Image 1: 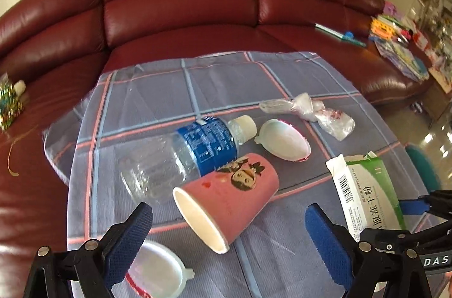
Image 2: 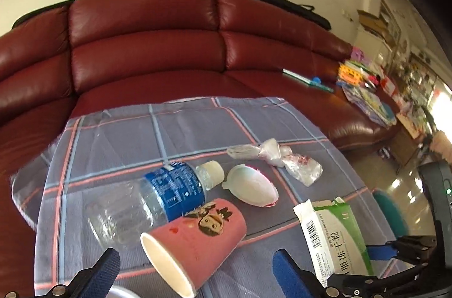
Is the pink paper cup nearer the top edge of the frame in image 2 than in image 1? no
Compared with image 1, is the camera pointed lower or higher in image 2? higher
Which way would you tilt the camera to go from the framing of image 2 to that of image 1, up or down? down
